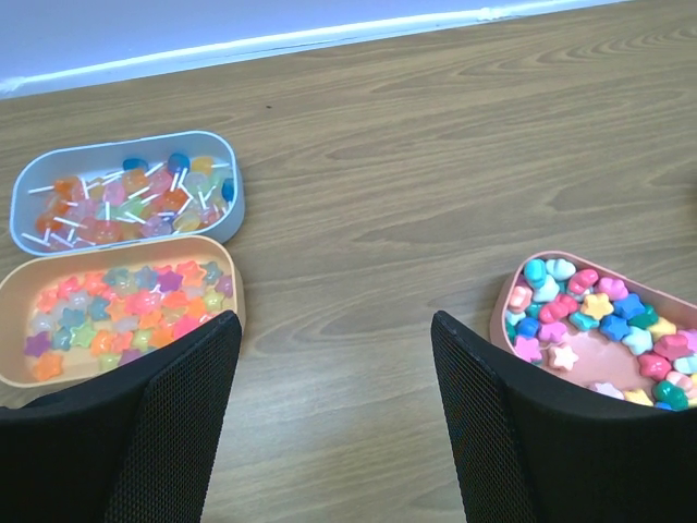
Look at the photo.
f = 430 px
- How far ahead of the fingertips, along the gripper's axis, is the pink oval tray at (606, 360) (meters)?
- About 0.086 m
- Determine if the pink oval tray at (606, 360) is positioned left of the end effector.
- No
